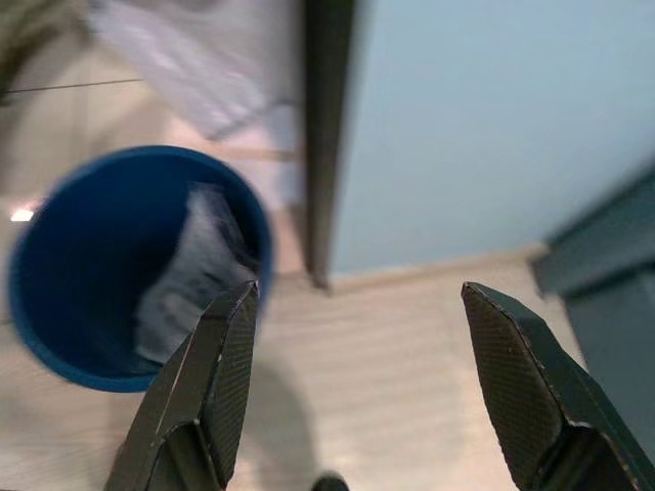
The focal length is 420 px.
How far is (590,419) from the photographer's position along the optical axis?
0.214 feet

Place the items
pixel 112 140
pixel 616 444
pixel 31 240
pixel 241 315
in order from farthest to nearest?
pixel 112 140 → pixel 31 240 → pixel 241 315 → pixel 616 444

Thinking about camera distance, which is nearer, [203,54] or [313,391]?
[203,54]

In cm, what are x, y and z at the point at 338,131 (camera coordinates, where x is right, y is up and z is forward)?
(0.9, 8.8, 33.0)

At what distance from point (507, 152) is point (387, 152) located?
0.458 ft

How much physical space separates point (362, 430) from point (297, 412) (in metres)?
0.112

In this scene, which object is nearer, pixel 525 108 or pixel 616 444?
pixel 616 444

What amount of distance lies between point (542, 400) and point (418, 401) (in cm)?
68.6

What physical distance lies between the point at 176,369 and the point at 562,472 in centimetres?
7.0

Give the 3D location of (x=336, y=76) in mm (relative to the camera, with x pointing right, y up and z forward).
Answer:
(6, 110, 276)

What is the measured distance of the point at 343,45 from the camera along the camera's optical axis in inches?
9.94

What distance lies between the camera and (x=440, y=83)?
30.0cm

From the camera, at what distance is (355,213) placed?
481mm

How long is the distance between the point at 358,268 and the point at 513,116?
369 millimetres

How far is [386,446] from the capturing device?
2.217 feet

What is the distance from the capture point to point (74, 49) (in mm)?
964

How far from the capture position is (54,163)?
2.804 feet

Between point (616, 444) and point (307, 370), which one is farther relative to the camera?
point (307, 370)

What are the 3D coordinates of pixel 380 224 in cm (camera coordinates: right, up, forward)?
(6.7, 2.1, 52.5)

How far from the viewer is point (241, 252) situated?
0.532 meters

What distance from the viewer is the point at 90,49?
38.09 inches

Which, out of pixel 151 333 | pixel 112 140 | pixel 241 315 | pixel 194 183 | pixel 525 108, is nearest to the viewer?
pixel 241 315

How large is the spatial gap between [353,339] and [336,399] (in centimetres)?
10.5
